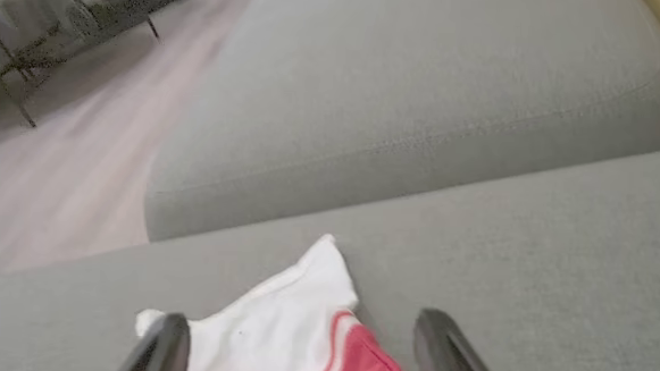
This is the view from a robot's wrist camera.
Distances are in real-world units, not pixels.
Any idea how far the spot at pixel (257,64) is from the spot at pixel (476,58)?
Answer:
28.7 centimeters
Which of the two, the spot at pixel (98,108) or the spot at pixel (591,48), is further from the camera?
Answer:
the spot at pixel (98,108)
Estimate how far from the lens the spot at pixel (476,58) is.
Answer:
56.8 centimeters
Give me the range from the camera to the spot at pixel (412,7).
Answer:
71.1 centimeters
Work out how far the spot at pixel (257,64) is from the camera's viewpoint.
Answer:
73.6 centimeters
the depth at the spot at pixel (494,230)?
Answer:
32.9 centimeters
